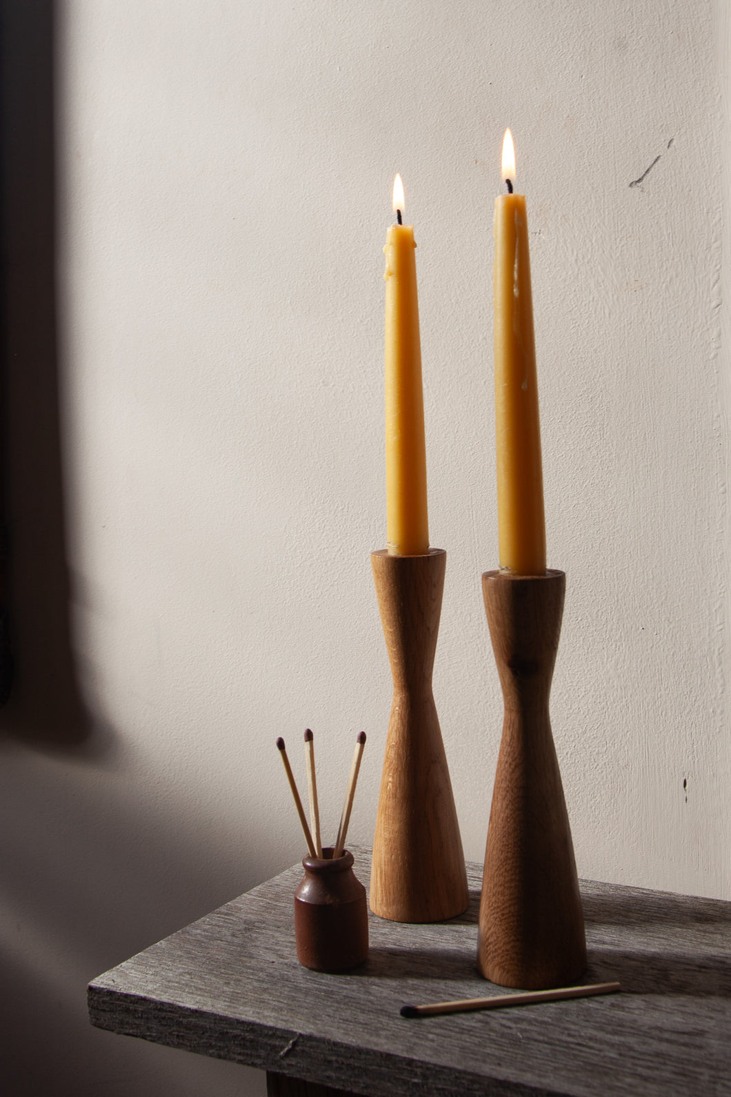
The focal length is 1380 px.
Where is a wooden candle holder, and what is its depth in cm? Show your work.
Location: (527, 801)
Endpoints: (524, 577), (530, 989)
Span in the image = sqrt((530 - 524)**2 + (989 - 577)**2) = 412 px
Actual span ~ 19.5 cm
Depth = focal length * actual span / span in the image = 1380 * 19.5 / 412 = 65.3 cm
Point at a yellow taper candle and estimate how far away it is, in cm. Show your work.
Location: (516, 390)
Endpoints: (507, 130), (523, 574)
Span in the image = sqrt((523 - 507)**2 + (574 - 130)**2) = 444 px
Actual span ~ 21.1 cm
Depth = focal length * actual span / span in the image = 1380 * 21.1 / 444 = 65.6 cm
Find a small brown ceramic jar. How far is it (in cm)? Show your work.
Location: (331, 914)
Endpoints: (327, 849), (332, 970)
Span in the image = sqrt((332 - 327)**2 + (970 - 849)**2) = 121 px
Actual span ~ 5.9 cm
Depth = focal length * actual span / span in the image = 1380 * 5.9 / 121 = 67.3 cm
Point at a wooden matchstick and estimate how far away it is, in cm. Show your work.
Location: (509, 1000)
Endpoints: (401, 1013), (621, 987)
Span in the image = sqrt((621 - 401)**2 + (1013 - 987)**2) = 222 px
Actual span ~ 10.2 cm
Depth = focal length * actual span / span in the image = 1380 * 10.2 / 222 = 63.4 cm
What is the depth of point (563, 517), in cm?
83.1
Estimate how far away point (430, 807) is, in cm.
72.4
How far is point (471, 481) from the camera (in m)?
0.858
